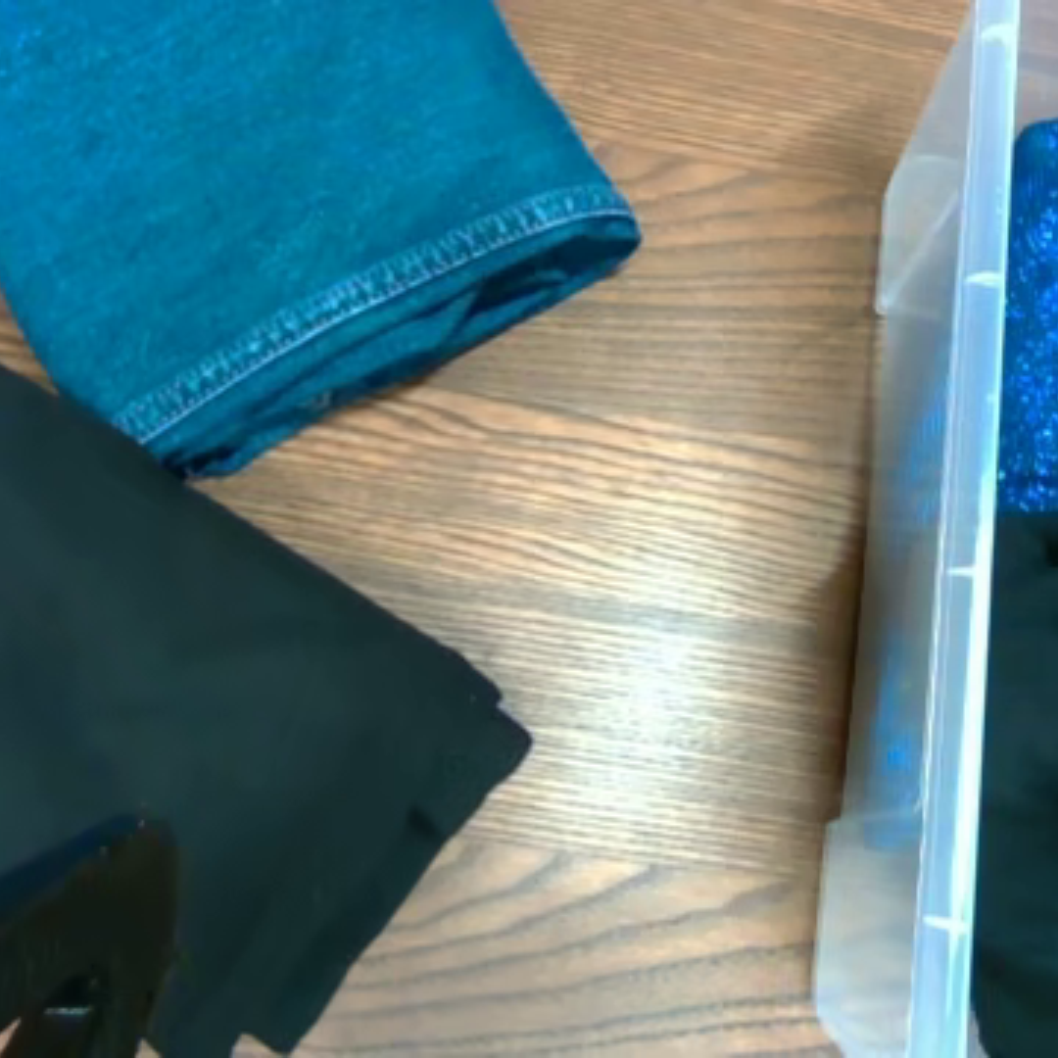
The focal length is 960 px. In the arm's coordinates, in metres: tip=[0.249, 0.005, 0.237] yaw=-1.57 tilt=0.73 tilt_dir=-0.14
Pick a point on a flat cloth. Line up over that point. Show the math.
Flat cloth: pixel (74, 677)
Where the gripper would land: (536, 809)
Error right in the picture ≈ -0.137 m
Error up in the picture ≈ 0.036 m
Picture right, in the arm's axes = (cos(yaw), sin(yaw)) = (cos(-1.57), sin(-1.57)) = (0.001, -1.000)
Picture up, in the arm's axes = (-sin(yaw), cos(yaw)) = (1.000, 0.001)
Move = error right × picture right + error up × picture up = -0.137 × (0.001, -1.000) + 0.036 × (1.000, 0.001) = (0.036, 0.137) m
New position = tip + move = (0.249, 0.005) + (0.036, 0.137) = (0.285, 0.142) m
Length of the move = √(0.036² + 0.137²) = 0.142 m
Already lined up (within 0.02 m)? 0.142 ≥ 0.02, so no
